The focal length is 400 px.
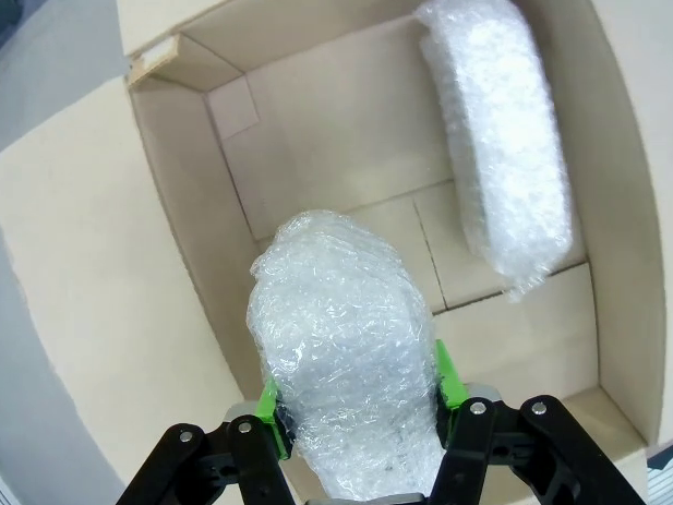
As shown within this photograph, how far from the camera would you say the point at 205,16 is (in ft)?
0.569

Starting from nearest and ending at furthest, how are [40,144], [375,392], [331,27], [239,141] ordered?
[375,392], [40,144], [331,27], [239,141]

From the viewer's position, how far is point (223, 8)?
0.172 meters

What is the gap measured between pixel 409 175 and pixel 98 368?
0.245 meters

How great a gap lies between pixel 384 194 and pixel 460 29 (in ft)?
0.428

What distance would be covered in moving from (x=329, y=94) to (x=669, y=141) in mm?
224

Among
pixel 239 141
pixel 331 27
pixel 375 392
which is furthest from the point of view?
pixel 239 141

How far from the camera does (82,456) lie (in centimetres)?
67.1

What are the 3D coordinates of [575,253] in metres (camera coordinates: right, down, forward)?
(0.186, 0.001, 0.269)

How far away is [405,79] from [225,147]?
0.468 feet

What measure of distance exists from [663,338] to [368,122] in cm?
24.7

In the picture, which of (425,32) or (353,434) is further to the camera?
(425,32)

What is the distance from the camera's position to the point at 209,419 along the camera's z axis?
215 mm

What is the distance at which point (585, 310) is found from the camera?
0.907 ft

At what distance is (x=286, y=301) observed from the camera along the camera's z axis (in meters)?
0.123

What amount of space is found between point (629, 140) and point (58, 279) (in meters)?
0.336

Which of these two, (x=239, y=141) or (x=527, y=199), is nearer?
(x=527, y=199)

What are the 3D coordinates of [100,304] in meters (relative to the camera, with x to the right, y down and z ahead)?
(-0.136, 0.030, 0.199)

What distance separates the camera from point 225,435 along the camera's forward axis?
103 millimetres

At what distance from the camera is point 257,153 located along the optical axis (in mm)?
285

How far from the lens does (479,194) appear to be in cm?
20.7

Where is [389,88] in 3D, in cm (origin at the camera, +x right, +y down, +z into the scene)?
(3.8, -11.6, 26.3)
